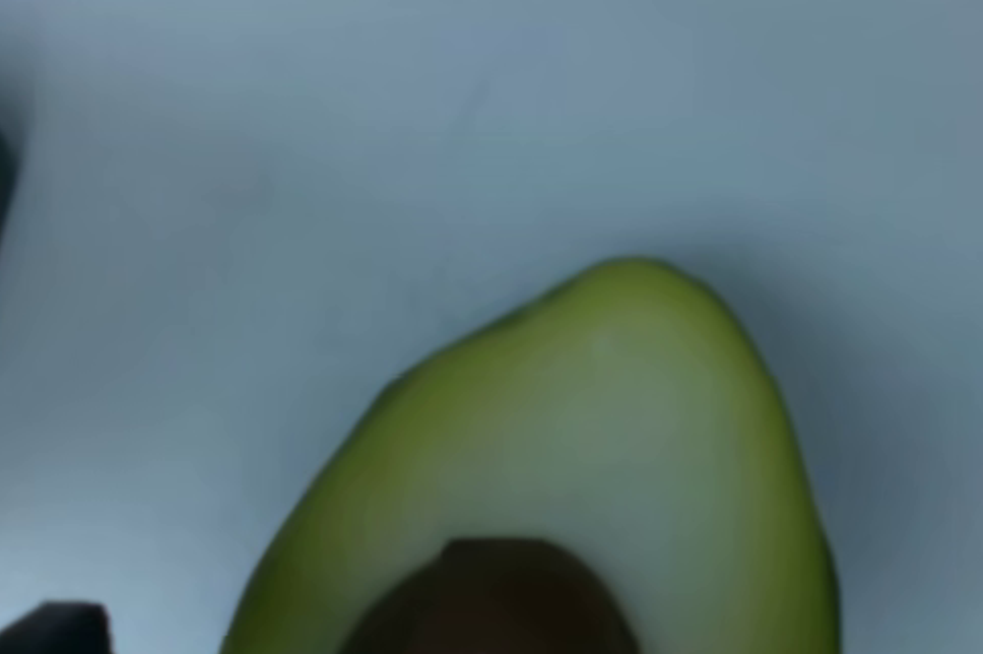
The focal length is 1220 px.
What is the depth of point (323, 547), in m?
0.134
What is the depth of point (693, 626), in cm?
12.6
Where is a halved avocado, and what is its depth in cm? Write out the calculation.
Location: (547, 567)
Edge pixels: (273, 545), (825, 545)
Apparent size = 825 - 273 = 552 px
True size ≈ 6.1 cm
Depth = focal length × true size / apparent size = 1220 × 6.1 / 552 = 13.5 cm
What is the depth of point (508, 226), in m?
0.161
